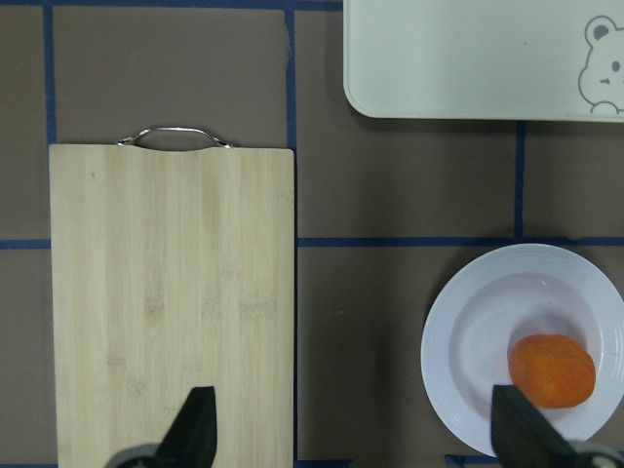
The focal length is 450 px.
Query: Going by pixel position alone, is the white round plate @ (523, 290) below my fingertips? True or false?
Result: False.
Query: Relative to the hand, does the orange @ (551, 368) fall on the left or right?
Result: Right.
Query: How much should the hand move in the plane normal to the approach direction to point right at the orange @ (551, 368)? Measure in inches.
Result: 8.7 in right / 4.1 in down.
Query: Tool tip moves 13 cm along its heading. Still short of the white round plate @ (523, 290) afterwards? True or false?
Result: True.
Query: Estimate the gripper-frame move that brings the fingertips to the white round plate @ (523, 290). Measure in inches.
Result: 8.0 in right / 1.2 in down / 11.9 in forward.
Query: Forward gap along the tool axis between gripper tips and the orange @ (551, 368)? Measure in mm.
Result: 275 mm.
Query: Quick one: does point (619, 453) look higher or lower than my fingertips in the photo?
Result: Lower.
